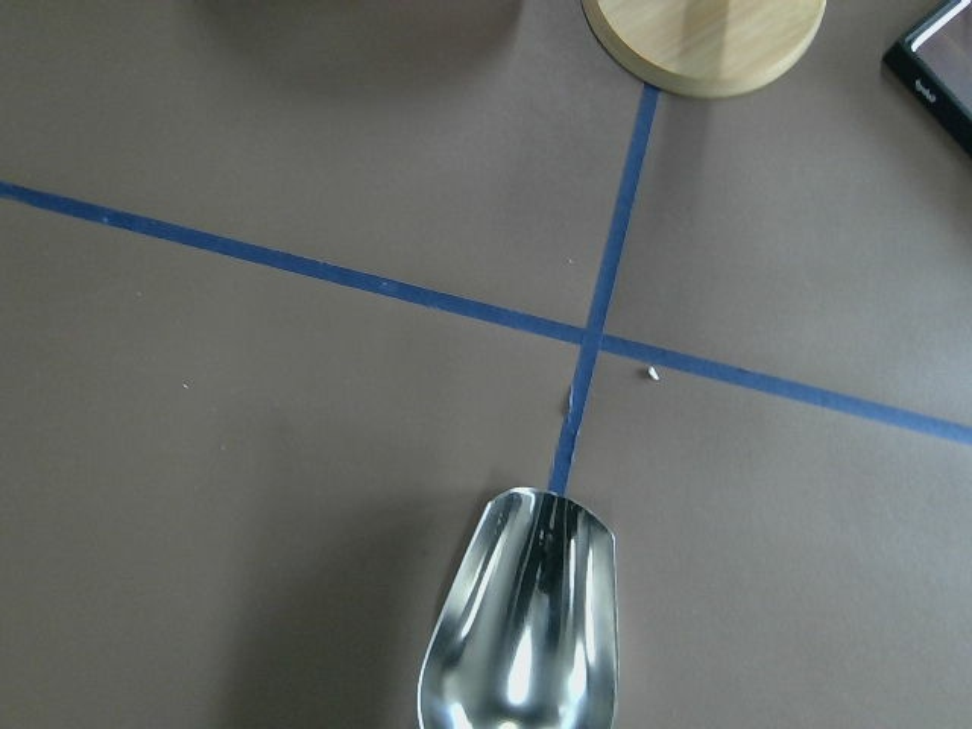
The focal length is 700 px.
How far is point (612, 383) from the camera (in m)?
0.398
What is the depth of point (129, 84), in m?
0.412
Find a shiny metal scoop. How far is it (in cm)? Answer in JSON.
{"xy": [521, 656], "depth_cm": 35.8}
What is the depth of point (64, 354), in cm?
39.2
